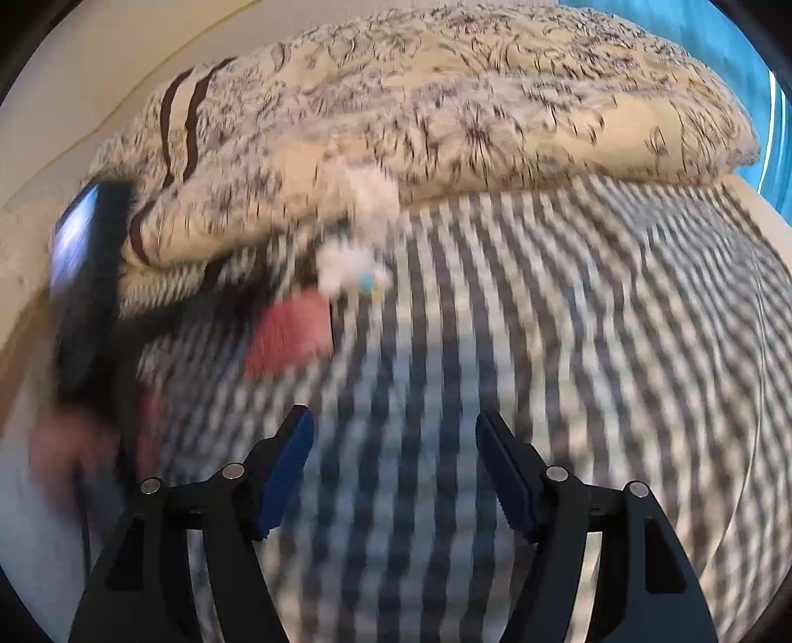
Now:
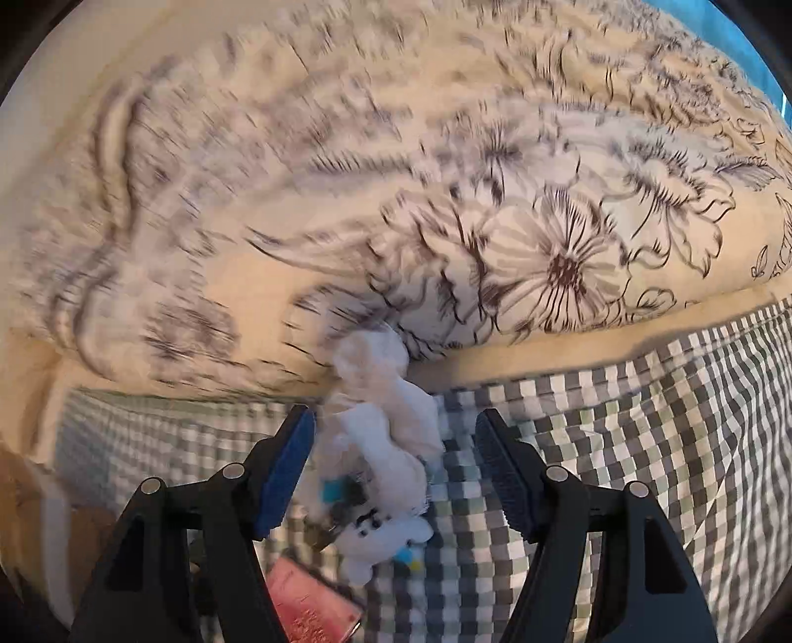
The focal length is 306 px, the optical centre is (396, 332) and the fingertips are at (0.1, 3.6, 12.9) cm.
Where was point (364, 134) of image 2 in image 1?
[373, 96]
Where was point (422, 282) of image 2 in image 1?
[395, 143]
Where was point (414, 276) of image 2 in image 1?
[391, 141]
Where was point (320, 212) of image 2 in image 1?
[343, 119]
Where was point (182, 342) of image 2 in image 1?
[235, 197]
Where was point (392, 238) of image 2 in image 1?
[381, 124]
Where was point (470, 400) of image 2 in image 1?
[426, 212]
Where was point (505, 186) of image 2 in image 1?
[443, 102]
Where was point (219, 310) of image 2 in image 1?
[270, 169]
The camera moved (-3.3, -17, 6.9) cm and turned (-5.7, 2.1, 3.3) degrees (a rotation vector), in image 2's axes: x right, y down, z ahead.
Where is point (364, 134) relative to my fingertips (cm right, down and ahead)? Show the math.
In image 1: (373, 96)
Lens distortion: too large to triangulate
Estimated depth ~ 19.2 cm
Right of the camera ~ -2.4 cm
Down from the camera ~ -14.7 cm
From the fingertips = (right, down, depth) - fingertips = (-2.4, -14.7, 19.2) - (0.1, 3.6, 12.9) = (-2.5, -18.3, 6.3) cm
If I closed now, would that point be between the fingertips? no
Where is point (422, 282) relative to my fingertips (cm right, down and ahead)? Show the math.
In image 1: (395, 143)
Lens distortion: too large to triangulate
Estimated depth ~ 14.9 cm
Right of the camera = (x - centre x) * depth / focal length = (422 - 396) * 14.9 / 306 = 1.3 cm
Down from the camera = (y - centre y) * depth / focal length = (282 - 332) * 14.9 / 306 = -2.4 cm
From the fingertips = (right, down, depth) - fingertips = (1.3, -2.4, 14.9) - (0.1, 3.6, 12.9) = (1.2, -6.0, 2.0) cm
If I closed now, would that point be between the fingertips? no
